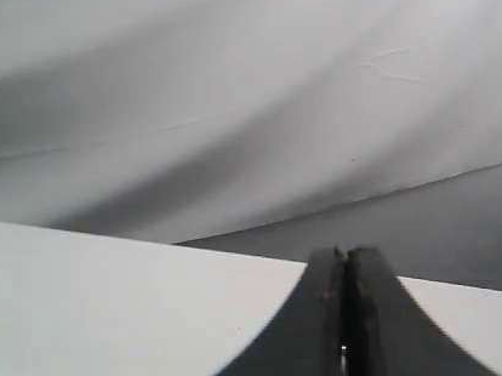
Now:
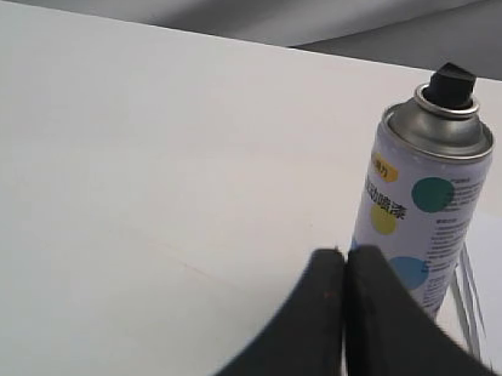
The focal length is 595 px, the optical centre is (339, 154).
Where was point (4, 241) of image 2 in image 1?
out of view
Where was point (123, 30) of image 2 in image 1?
[18, 237]
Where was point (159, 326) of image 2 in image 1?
out of view
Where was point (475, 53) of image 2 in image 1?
[378, 244]
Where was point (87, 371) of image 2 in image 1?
out of view
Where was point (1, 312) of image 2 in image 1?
out of view
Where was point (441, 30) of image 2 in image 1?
[345, 223]
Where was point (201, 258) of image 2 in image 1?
out of view
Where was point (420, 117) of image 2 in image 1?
hidden
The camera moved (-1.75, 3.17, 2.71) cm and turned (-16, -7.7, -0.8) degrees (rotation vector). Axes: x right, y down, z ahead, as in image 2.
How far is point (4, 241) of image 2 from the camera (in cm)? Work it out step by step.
In image 1: out of view, so can't triangulate
Depth ≈ 36.7 cm
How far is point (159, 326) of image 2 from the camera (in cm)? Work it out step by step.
In image 1: out of view, so can't triangulate
Depth ≈ 32.8 cm
